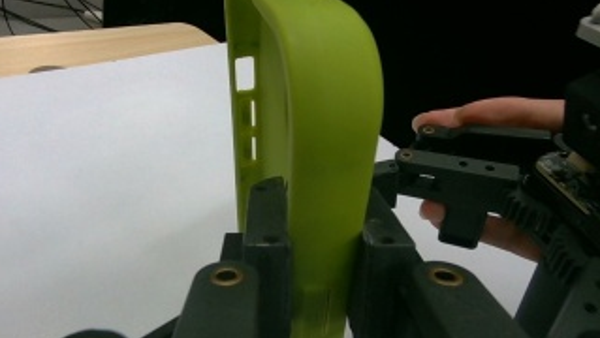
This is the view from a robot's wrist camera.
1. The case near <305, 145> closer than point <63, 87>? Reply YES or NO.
YES
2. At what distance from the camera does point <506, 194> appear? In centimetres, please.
16.4cm
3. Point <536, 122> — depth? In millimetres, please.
188mm
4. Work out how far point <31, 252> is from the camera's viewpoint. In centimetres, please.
21.7cm
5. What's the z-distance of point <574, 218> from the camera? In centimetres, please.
14.3cm
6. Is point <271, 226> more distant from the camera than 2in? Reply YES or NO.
YES
